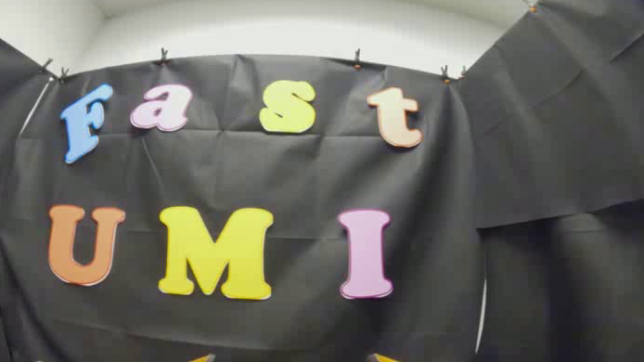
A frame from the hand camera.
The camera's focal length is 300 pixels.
Depth of the surface at x=232, y=290 from the viewer in meters? Digits only.
0.748

Depth of the surface at x=168, y=98 from the viewer in meters? Digits only.
0.930

Depth of the surface at x=509, y=75 from the viewer in meters? Digits only.
0.761

Depth of the surface at x=264, y=237 from the viewer in meters? Digits only.
0.821

Depth of the surface at x=169, y=115 from the viewer in meters? Digits only.
0.906

Depth of the surface at x=94, y=200 from the viewer in meters? Digits only.
0.760

Depth to the surface at x=324, y=10, please. Use meters. Digits only.
1.300

